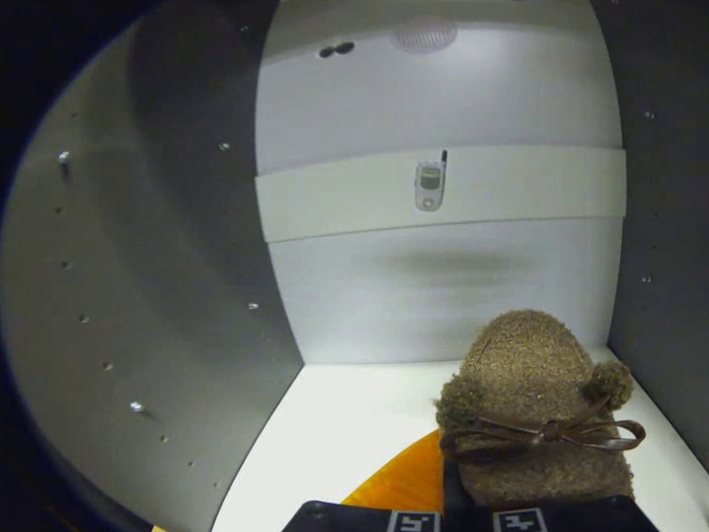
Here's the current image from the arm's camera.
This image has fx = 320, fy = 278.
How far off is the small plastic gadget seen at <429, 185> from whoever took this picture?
10.3 inches
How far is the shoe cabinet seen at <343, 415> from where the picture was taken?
10.2 inches
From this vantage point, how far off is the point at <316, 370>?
13.8 inches
